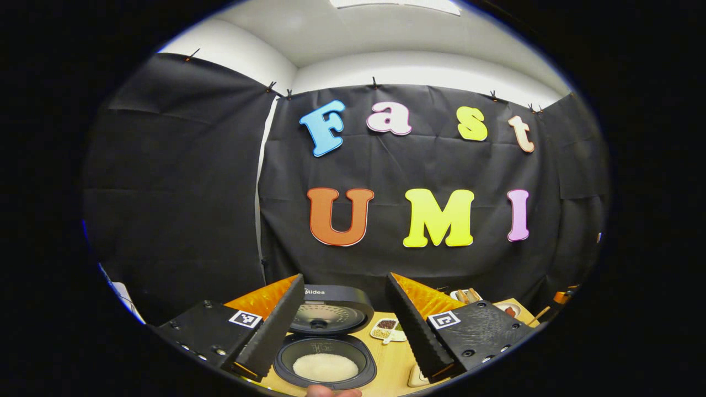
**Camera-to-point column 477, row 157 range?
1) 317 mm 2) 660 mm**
2

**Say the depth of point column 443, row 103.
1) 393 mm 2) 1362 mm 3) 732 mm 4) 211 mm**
3

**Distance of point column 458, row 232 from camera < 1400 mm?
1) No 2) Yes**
2

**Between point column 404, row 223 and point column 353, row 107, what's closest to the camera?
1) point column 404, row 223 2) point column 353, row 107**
1

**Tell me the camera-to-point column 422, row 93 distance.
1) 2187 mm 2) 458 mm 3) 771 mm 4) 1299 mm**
3

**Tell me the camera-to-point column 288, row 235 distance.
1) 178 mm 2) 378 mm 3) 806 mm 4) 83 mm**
3

